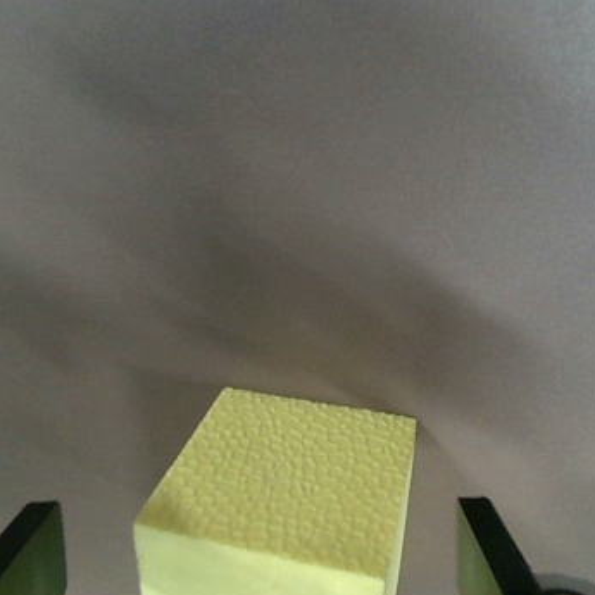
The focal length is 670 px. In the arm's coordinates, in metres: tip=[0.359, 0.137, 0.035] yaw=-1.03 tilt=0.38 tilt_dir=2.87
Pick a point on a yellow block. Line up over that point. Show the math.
Yellow block: pixel (281, 538)
Spot straight below the gripper: (261, 507)
Offset right in the image ≈ 0.009 m
Offset up in the image ≈ 0.004 m
Image right, in the arm's axes = (cos(yaw), sin(yaw)) = (cos(-1.03), sin(-1.03)) = (0.515, -0.857)
Image up, in the arm's axes = (-sin(yaw), cos(yaw)) = (0.857, 0.515)
Move = offset right · image right + offset up · image up = 0.009 · (0.515, -0.857) + 0.004 · (0.857, 0.515) = (0.008, -0.006) m
Target = tip + move = (0.359, 0.137) + (0.008, -0.006) = (0.367, 0.131) m
Length of the move = √(0.008² + (-0.006)²) = 0.010 m
Lined up before the move (within 0.02 m)? 0.010 < 0.02, so yes
